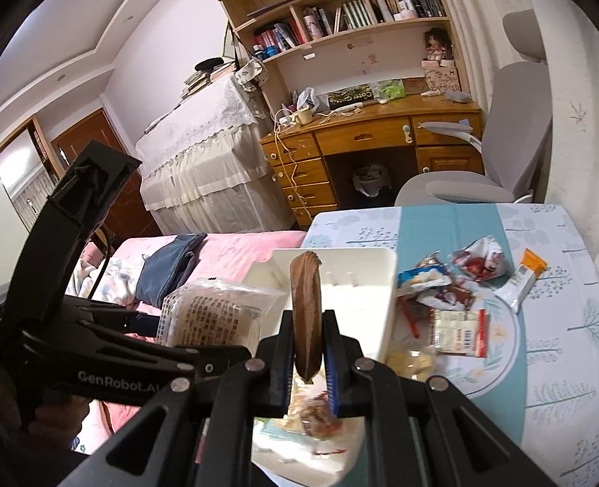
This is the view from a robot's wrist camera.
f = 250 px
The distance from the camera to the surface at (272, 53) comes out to 118.6 cm.
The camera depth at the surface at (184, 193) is 173.5 cm.
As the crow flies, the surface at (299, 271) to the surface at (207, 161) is 158.3 cm.
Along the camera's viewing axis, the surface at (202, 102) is 138.9 cm out.
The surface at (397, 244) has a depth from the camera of 45.3 cm.
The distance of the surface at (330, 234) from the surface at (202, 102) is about 146.7 cm.
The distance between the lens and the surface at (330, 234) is 55.3 cm.
